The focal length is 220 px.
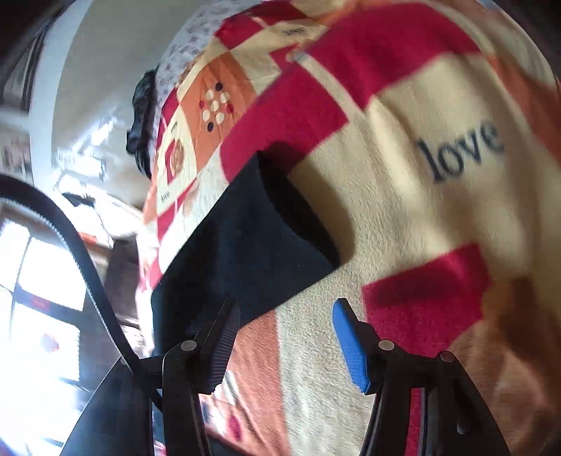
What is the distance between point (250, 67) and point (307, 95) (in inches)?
19.29

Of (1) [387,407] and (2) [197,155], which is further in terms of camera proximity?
(2) [197,155]

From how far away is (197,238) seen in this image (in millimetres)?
223

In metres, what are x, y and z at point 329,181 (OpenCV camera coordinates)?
(0.033, -0.047, 0.144)

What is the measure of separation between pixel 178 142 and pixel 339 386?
788 mm

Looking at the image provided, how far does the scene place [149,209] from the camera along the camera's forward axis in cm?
72.8

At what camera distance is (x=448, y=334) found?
0.264ft

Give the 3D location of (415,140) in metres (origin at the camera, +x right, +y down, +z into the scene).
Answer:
(0.078, -0.063, 0.096)

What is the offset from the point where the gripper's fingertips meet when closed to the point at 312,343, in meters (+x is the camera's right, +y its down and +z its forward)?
(0.022, 0.034, 0.019)

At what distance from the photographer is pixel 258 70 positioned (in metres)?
0.429

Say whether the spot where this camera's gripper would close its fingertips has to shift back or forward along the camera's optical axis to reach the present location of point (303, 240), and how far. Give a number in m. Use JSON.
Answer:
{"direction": "forward", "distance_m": 0.024}

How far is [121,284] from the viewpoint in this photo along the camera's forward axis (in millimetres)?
1509

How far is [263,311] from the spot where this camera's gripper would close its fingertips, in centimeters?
6.8

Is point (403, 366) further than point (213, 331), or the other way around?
point (213, 331)

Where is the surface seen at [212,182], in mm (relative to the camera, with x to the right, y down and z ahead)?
(-80, -77, 232)

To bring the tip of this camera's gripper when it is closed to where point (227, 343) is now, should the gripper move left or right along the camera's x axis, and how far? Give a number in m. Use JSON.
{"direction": "left", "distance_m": 0.026}

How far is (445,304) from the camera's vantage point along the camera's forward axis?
8.5 centimetres

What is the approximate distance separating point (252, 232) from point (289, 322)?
0.081m

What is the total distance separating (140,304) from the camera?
1.768ft

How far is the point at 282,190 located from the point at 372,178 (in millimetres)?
75

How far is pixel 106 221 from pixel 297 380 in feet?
6.404

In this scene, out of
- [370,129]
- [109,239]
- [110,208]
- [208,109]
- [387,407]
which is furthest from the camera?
[109,239]

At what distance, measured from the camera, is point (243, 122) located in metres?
0.193

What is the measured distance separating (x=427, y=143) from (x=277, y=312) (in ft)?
0.557

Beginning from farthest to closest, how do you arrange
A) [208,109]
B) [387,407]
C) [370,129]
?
[208,109] > [370,129] > [387,407]

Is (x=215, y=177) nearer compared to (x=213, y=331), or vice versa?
(x=213, y=331)

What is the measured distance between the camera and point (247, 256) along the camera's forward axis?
0.622 ft
